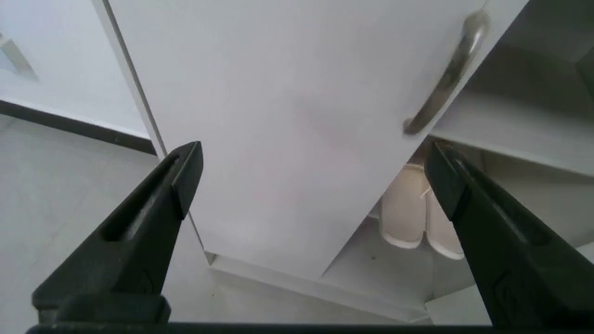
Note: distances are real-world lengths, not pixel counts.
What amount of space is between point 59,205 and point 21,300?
0.26 metres

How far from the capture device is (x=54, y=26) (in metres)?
0.55

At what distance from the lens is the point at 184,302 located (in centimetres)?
73.8

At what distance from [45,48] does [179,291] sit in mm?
597

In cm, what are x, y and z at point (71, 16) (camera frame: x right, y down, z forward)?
(-39.1, -26.1, 52.5)

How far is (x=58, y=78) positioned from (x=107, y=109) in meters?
0.10

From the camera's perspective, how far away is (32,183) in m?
0.91

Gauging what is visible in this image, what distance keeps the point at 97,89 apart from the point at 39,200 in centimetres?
49.0

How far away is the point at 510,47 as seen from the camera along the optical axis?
0.46m

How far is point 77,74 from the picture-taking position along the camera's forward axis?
2.010 ft

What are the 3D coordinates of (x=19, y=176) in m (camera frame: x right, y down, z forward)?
(-0.837, 0.032, 0.910)

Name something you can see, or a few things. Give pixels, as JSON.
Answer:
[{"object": "beige slippers", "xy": [421, 209]}]

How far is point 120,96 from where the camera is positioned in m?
0.63

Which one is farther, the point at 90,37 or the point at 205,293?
the point at 205,293

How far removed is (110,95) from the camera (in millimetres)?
636

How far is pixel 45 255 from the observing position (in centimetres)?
78.8
